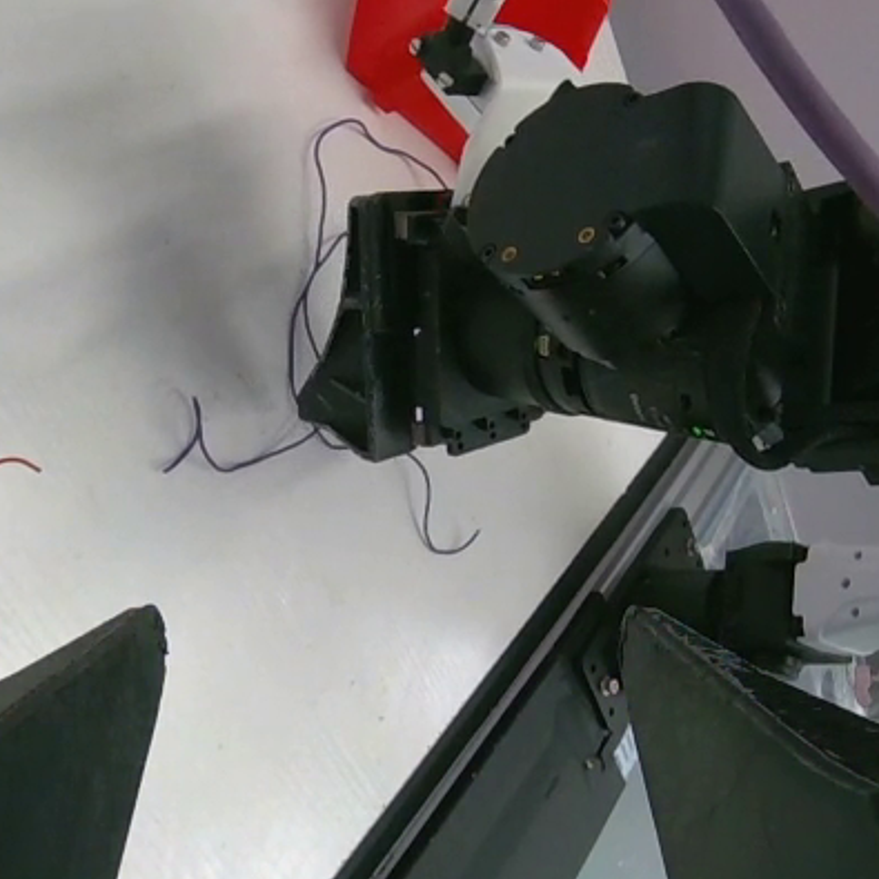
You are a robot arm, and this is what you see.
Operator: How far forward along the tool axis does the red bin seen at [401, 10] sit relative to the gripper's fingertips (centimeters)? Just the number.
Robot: 39.7
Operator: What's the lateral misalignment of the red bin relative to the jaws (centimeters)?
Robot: right 0.2
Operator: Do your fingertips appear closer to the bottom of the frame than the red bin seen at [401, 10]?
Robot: yes
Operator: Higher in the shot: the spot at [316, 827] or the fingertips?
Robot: the fingertips
